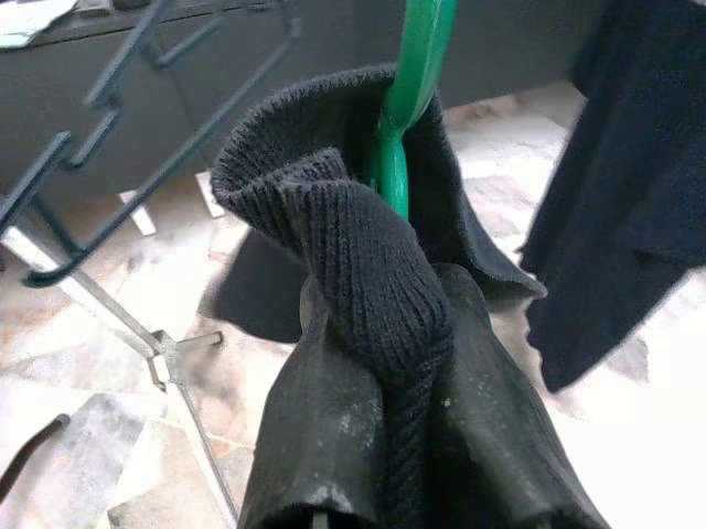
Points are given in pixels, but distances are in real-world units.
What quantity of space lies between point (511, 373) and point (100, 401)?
963mm

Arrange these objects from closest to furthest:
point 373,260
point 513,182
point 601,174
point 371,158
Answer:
point 373,260 < point 371,158 < point 601,174 < point 513,182

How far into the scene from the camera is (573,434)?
0.756 m

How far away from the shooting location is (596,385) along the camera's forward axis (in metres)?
0.813

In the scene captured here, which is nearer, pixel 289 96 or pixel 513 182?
pixel 289 96

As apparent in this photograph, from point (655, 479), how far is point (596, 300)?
0.363 m

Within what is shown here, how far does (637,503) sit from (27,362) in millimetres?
1145

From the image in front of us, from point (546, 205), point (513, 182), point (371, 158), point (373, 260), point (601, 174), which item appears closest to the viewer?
point (373, 260)

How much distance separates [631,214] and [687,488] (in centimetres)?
50.7

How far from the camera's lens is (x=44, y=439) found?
76.0 centimetres

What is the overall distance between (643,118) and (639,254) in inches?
5.67

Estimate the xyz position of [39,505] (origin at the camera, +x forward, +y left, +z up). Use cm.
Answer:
(73.0, 51.7, -39.3)

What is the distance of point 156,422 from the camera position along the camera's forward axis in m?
0.809

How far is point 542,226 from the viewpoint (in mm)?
732

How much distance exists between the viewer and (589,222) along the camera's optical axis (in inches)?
21.99

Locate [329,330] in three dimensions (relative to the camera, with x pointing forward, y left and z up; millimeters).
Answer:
(63, 3, -9)

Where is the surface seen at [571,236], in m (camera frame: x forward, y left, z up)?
(0.611, -0.300, 0.041)

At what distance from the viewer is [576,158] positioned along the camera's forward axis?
0.613m

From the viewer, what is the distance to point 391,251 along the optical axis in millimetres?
62

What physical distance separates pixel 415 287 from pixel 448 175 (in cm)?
3.6

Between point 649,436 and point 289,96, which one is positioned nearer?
point 289,96

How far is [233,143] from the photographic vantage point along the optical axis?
0.069m

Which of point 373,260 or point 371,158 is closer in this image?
point 373,260
